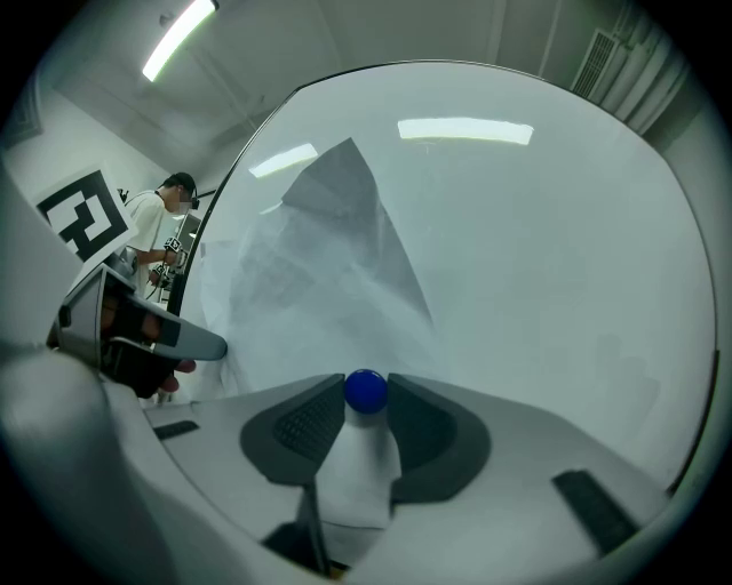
The blue magnet at (364, 391) and the point at (374, 431) are 3 cm apart.
The photo places the blue magnet at (364, 391) at a depth of 11 cm.
From where the picture was taken, the point at (319, 136) is about 18 cm away.
Judging by eye, the point at (436, 257) is 11 cm from the camera.
A string stretched from the point at (319, 136) to the point at (442, 217) would measure 20 cm.
